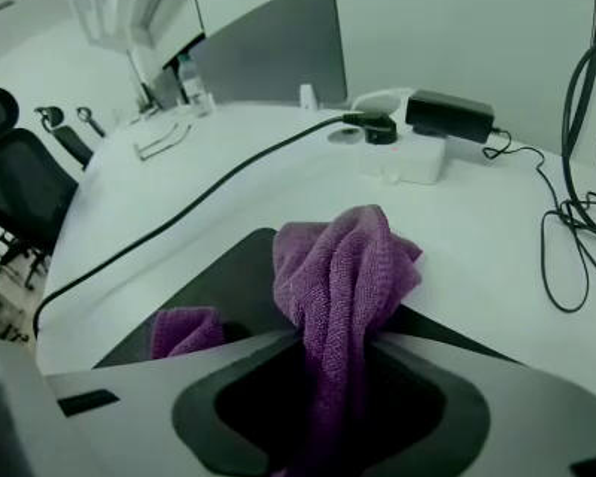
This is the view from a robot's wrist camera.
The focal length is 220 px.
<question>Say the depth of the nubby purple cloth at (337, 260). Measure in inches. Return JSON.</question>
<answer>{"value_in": 4.2}</answer>
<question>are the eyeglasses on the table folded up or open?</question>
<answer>The glasses look open, with their arms extended.</answer>
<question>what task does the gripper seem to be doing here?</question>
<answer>picking up or handling a cloth</answer>
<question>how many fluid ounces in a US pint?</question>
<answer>16 fluid ounces</answer>
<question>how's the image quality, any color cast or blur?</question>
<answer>greenish tint, somewhat soft</answer>
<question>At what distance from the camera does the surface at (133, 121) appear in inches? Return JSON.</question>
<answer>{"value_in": 60.6}</answer>
